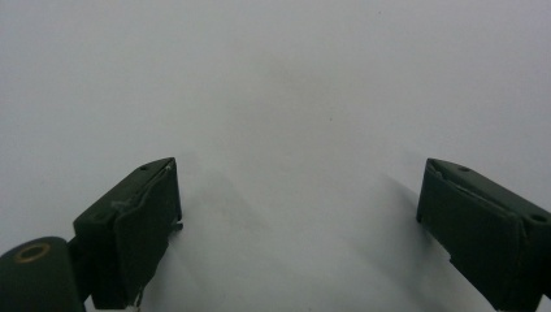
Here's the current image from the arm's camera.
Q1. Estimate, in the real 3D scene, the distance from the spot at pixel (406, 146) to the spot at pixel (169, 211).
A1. 93 mm

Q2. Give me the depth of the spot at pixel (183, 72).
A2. 132 mm

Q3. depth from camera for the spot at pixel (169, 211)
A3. 80 mm

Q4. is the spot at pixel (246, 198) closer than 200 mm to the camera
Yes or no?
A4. yes

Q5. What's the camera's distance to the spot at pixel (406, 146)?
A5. 115 mm

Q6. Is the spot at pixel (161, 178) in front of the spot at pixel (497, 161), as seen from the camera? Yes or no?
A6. yes

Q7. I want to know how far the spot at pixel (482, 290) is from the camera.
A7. 64 mm

